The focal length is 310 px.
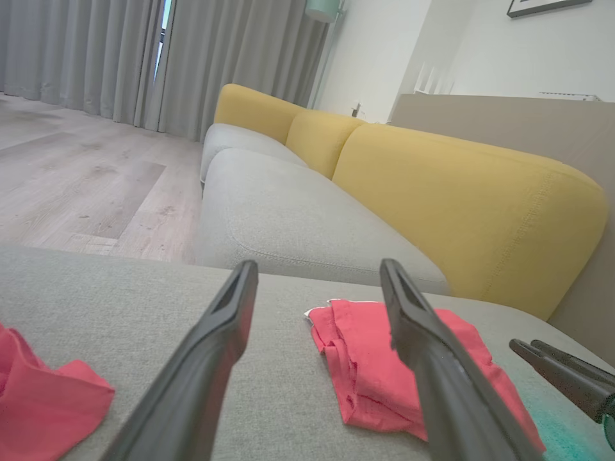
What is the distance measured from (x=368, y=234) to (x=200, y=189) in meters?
1.35

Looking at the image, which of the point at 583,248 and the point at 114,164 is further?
the point at 114,164

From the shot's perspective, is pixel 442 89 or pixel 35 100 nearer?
pixel 442 89

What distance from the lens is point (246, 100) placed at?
2564 millimetres

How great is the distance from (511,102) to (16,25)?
3.73 meters

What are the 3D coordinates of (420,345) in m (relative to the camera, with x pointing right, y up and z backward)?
(0.028, -0.028, -0.075)

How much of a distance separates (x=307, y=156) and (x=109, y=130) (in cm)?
171.4

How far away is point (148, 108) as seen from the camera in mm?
3130

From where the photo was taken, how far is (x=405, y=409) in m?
0.21

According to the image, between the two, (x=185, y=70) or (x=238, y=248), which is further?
(x=185, y=70)

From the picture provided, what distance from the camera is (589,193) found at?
68.6cm

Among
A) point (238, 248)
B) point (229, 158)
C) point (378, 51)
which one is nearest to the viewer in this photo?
point (238, 248)

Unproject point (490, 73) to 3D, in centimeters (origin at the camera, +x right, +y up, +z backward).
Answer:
(92.4, 79.6, -156.4)

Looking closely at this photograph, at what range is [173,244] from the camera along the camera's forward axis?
116.2cm

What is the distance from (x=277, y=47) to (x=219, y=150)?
2.21 metres

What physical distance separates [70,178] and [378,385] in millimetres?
1713

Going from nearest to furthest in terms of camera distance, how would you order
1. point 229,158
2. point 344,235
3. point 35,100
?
point 344,235 < point 229,158 < point 35,100

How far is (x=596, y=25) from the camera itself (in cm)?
112.3

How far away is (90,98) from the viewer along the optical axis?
2964 millimetres

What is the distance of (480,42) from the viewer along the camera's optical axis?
166.3cm

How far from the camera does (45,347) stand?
0.669 ft

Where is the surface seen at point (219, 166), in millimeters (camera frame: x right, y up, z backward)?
(-326, 238, -1185)

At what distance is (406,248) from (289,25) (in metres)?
3.21
